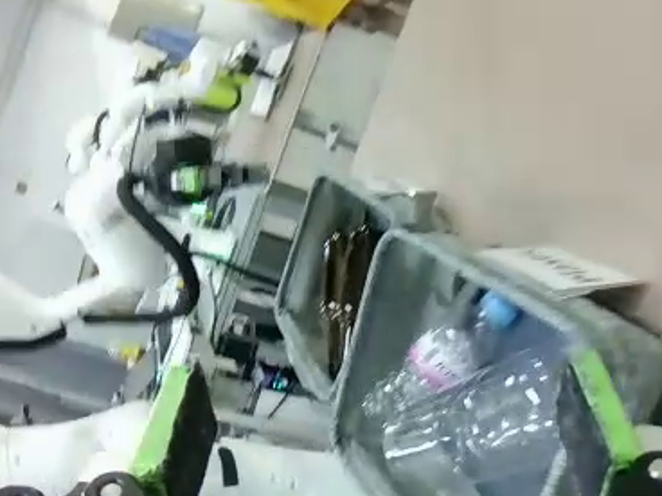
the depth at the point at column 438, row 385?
around 57.6 centimeters

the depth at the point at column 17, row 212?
around 452.0 centimeters

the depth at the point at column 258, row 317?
around 250.8 centimeters

